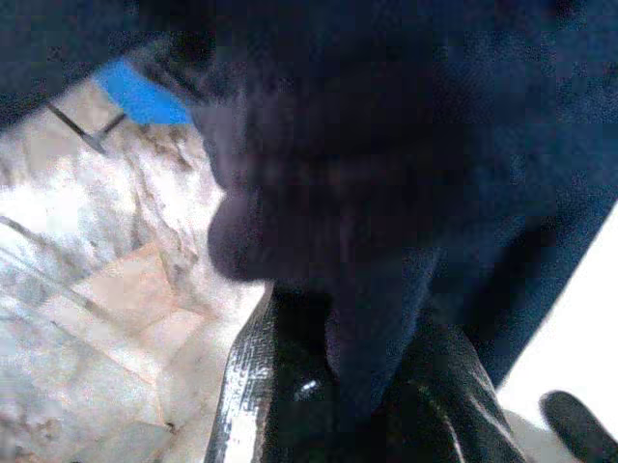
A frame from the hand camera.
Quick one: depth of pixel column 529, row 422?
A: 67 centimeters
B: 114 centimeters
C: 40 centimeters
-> A
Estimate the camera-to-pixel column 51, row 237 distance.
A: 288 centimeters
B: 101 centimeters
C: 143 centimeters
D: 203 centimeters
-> B
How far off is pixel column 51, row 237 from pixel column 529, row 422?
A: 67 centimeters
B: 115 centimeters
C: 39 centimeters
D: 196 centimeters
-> B
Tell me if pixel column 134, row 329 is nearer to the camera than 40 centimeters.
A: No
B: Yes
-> A
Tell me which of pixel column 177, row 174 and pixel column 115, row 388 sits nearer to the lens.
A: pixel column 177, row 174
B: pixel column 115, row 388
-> B
